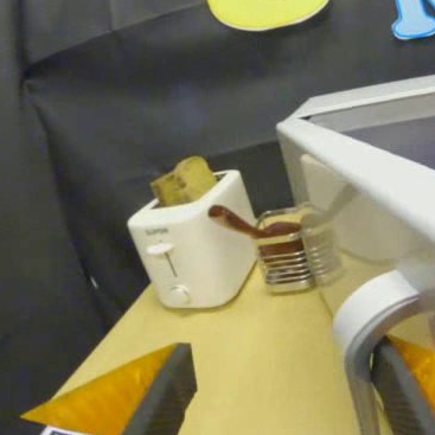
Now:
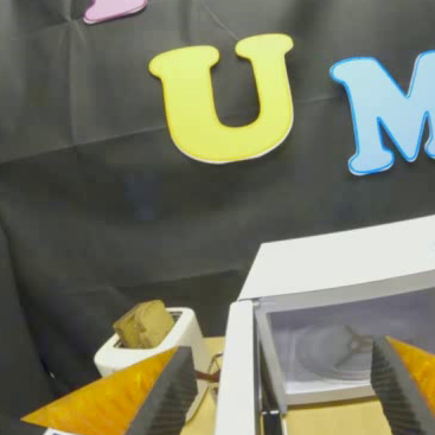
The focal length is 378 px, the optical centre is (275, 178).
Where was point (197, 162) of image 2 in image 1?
[238, 32]
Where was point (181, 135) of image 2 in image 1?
[221, 7]
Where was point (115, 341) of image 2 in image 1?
[153, 205]
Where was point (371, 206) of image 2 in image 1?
[419, 68]
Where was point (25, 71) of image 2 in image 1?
out of view
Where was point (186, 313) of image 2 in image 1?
[230, 174]
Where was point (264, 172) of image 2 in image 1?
[307, 40]
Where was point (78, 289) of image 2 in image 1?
[120, 177]
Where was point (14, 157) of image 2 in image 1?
[53, 51]
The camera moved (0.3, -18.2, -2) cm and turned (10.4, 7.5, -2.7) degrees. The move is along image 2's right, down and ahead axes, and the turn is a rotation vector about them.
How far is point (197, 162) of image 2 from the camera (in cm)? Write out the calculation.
In image 1: (238, 32)
Lens distortion: too large to triangulate
Depth ≈ 86.4 cm
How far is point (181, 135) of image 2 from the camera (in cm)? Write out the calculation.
In image 1: (221, 7)
Lens distortion: too large to triangulate
Depth ≈ 86.2 cm
